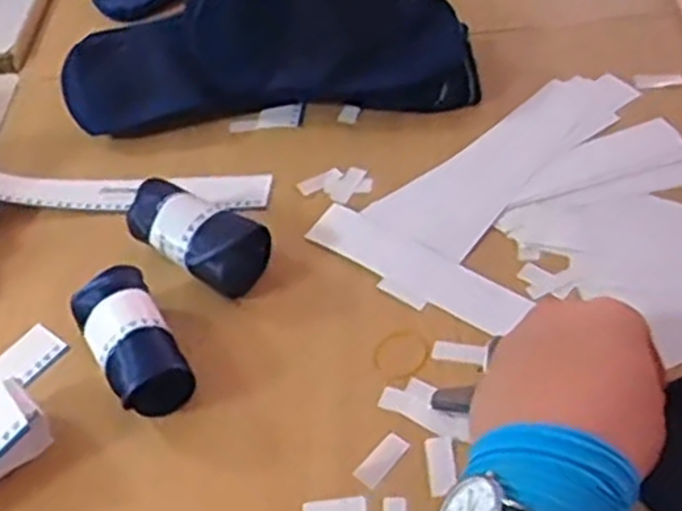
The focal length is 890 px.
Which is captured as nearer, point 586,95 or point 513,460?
point 513,460

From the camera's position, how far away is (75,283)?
23.67 inches

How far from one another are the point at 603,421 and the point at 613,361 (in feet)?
0.09

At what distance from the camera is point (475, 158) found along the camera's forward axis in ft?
2.00

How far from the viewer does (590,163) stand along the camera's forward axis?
60.4 cm

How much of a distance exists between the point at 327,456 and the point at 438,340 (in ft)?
0.32

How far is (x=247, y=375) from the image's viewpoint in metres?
0.54

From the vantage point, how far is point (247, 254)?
569 mm

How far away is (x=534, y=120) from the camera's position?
24.74 inches

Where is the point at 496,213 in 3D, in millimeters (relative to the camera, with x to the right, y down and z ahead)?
(103, -28, 589)

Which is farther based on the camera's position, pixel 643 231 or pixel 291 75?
pixel 291 75

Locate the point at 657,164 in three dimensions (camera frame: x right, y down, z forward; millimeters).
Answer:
(210, -60, 587)

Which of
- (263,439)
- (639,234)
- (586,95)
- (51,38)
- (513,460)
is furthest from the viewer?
(51,38)

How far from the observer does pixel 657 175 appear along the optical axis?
1.908 feet

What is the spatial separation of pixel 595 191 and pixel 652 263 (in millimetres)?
67

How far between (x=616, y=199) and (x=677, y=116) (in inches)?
4.14

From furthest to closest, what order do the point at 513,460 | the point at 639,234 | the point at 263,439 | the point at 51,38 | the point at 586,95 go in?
the point at 51,38
the point at 586,95
the point at 639,234
the point at 263,439
the point at 513,460

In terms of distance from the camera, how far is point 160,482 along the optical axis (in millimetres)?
493

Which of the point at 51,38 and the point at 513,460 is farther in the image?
the point at 51,38

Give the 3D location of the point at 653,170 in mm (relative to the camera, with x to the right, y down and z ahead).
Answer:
(207, -56, 584)

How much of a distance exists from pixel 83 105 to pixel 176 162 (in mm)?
83

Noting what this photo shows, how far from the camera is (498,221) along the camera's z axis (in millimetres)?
584

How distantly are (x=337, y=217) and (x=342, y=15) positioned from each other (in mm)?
153
